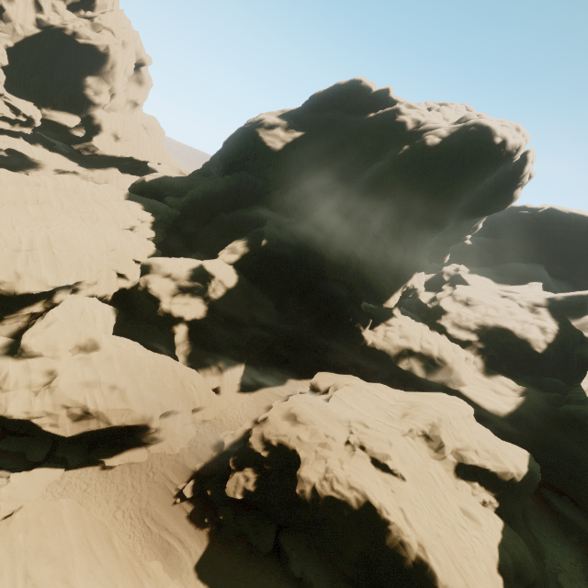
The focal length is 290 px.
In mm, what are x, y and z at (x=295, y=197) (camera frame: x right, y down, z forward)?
(204, -14236, 43594)

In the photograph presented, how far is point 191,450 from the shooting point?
74.5ft

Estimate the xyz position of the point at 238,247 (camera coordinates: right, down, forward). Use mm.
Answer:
(-6399, -5341, 33844)

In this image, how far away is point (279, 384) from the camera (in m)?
32.3

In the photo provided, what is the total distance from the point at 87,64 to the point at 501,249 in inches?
3846

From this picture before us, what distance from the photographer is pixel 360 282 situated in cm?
3712

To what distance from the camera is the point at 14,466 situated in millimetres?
19531

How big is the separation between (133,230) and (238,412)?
25.7 meters

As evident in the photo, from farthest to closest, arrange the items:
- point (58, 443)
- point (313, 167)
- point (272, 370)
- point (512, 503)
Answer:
point (313, 167) > point (272, 370) > point (58, 443) > point (512, 503)

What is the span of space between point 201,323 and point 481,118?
44.2 meters

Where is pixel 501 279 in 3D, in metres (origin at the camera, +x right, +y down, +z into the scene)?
(35.63, -2.45, 50.56)

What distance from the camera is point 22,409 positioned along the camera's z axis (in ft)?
64.6

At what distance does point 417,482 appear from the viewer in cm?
1762

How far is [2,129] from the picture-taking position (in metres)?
63.2

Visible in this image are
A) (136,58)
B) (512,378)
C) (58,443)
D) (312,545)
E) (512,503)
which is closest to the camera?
(312,545)

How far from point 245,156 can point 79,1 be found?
5371 cm

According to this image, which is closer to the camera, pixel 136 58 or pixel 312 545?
pixel 312 545

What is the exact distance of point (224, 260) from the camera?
32281 millimetres

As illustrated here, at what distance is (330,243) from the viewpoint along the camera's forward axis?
134 ft

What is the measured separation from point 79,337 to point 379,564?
83.6 feet

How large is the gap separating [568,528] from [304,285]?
33.9 metres

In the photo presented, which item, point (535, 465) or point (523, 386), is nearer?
point (535, 465)

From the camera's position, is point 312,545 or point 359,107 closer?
point 312,545
